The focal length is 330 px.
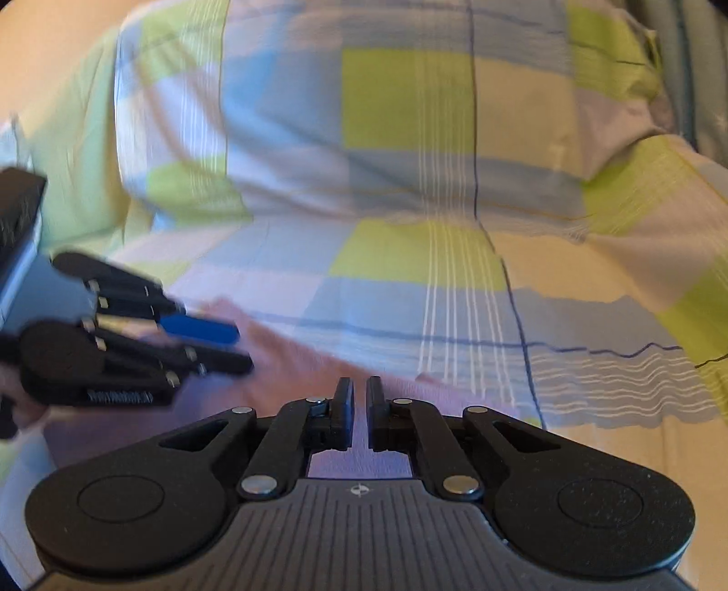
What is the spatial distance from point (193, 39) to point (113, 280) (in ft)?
1.328

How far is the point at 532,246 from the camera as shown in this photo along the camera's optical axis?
354 mm

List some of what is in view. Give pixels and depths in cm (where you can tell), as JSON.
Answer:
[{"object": "pink garment", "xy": [290, 364]}, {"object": "bedspread", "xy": [409, 181], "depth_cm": 42.7}]

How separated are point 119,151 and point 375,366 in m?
0.552

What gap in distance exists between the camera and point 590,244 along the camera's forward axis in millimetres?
345

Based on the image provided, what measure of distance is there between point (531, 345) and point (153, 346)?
0.793ft

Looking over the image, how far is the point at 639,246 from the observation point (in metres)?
0.268

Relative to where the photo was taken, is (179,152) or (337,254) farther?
(179,152)

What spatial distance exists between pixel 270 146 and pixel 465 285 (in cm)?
31.1

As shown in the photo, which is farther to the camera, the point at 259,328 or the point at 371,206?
the point at 371,206

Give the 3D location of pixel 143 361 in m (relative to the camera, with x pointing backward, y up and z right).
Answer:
(-0.143, -0.027, -0.108)

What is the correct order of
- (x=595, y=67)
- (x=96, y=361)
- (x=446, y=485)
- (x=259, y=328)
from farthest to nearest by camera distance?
(x=595, y=67), (x=259, y=328), (x=96, y=361), (x=446, y=485)

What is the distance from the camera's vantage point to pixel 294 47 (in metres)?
0.345

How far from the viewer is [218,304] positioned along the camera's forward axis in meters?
0.276

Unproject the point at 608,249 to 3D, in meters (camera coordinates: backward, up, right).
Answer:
(-0.315, 0.067, 0.288)

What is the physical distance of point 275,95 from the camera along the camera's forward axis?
1.231 feet

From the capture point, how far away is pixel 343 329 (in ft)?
0.833

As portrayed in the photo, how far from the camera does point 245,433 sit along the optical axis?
7.7 cm
